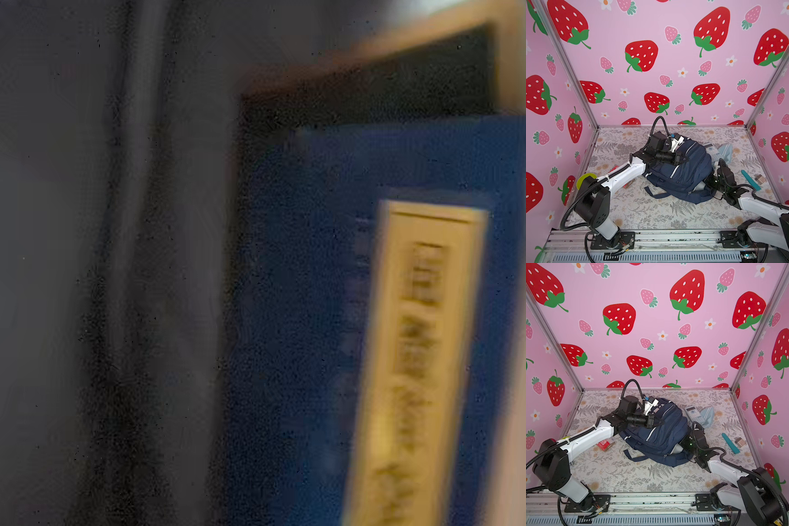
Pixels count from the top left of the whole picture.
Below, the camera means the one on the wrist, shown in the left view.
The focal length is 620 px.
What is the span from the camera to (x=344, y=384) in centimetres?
12.7

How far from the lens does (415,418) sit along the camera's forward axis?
0.107 m

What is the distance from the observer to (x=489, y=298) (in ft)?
0.309

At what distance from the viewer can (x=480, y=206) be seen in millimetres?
97

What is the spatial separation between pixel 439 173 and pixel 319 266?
0.136 feet

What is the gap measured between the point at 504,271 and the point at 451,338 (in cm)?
1.5

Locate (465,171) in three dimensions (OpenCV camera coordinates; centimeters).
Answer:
(3.5, -1.5, 10.1)

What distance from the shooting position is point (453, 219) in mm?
103

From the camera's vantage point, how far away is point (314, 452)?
134mm

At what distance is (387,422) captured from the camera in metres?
0.113

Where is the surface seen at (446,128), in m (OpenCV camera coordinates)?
(0.034, -0.023, 0.107)

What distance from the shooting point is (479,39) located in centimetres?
11.2
